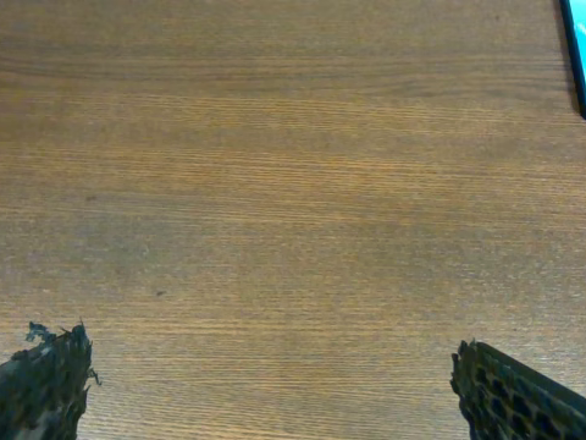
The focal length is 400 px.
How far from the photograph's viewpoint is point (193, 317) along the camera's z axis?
235mm

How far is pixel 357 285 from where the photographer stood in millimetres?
246

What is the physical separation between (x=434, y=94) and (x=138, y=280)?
9.61 inches

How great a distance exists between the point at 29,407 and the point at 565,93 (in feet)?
1.19

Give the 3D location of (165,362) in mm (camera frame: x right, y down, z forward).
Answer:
(-74, 82, 226)

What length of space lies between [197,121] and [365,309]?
0.17m

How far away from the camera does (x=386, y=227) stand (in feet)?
0.85

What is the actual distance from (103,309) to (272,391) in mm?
112

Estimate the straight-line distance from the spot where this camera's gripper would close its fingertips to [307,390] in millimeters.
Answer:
144

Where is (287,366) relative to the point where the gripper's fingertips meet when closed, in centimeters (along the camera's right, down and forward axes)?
(0.1, 5.0, 13.3)

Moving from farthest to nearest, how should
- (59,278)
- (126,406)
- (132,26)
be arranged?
1. (132,26)
2. (59,278)
3. (126,406)

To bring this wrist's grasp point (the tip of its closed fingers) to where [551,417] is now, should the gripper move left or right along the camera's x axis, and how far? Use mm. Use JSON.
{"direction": "right", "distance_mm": 50}

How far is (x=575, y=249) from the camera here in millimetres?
258

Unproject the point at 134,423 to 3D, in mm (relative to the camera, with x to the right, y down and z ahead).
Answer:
(-88, 113, 215)

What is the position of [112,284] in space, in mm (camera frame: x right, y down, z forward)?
(-111, 40, 240)

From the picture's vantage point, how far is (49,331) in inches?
9.02

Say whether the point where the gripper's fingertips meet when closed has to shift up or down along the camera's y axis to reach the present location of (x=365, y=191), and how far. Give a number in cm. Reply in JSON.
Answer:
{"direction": "up", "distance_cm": 5.3}

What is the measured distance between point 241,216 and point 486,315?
0.535 feet

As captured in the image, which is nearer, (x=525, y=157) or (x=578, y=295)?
(x=578, y=295)

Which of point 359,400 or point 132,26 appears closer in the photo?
point 359,400

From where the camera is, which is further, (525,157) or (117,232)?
(525,157)

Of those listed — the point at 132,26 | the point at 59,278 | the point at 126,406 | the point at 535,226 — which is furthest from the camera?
the point at 132,26

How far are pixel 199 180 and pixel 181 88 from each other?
7.7cm

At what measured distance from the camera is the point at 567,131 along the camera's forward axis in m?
0.29

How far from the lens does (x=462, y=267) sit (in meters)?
0.25

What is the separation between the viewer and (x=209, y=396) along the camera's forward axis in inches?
8.71

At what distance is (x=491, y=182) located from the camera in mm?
272
